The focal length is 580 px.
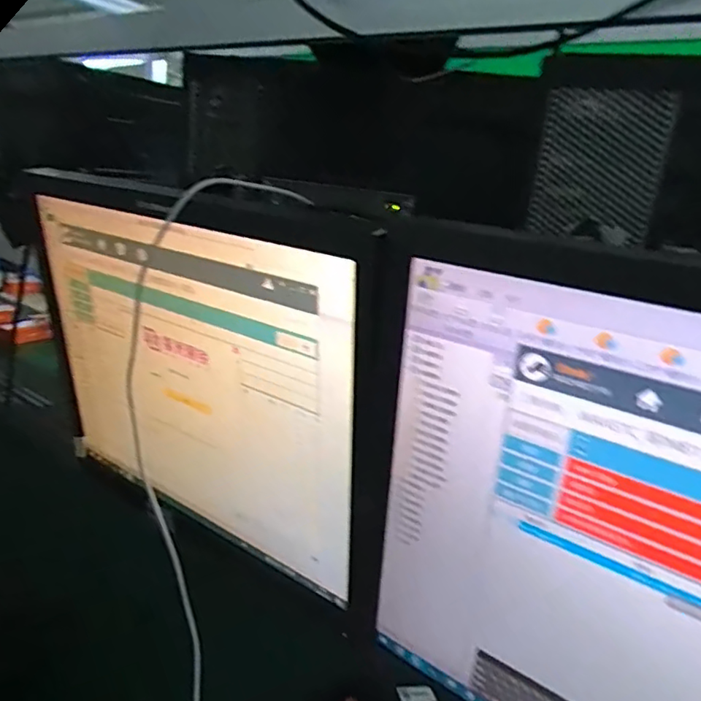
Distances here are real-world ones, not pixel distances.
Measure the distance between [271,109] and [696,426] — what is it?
55.2cm

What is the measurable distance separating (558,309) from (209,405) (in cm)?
28.5

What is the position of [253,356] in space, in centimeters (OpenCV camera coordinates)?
(-6.9, 0.4, 40.8)

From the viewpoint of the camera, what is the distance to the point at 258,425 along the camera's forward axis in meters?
0.433

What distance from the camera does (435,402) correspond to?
326 mm

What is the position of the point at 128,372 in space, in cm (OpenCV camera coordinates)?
(-20.2, 2.0, 52.5)

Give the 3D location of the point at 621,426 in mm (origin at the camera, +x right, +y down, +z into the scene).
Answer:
(124, 35, 269)

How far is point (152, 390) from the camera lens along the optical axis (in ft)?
1.648

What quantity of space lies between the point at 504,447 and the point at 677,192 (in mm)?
216

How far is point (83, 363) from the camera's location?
56.8 centimetres

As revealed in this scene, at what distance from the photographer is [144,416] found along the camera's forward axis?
20.60 inches

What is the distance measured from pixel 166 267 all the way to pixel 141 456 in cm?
20.4

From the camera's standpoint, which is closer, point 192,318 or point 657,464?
point 657,464

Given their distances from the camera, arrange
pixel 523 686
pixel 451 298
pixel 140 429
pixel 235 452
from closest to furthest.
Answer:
pixel 451 298 < pixel 523 686 < pixel 235 452 < pixel 140 429

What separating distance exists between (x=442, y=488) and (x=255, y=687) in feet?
1.951

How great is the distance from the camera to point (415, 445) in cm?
34.1

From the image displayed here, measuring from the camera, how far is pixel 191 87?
1.974 feet

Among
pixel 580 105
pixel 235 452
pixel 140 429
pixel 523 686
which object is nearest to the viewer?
pixel 523 686

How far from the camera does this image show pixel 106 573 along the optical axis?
0.827 metres

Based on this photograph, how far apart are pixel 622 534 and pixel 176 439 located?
356 millimetres

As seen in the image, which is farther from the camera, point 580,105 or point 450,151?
point 450,151

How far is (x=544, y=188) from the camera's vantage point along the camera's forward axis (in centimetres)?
41.6

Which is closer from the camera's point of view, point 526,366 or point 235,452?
point 526,366
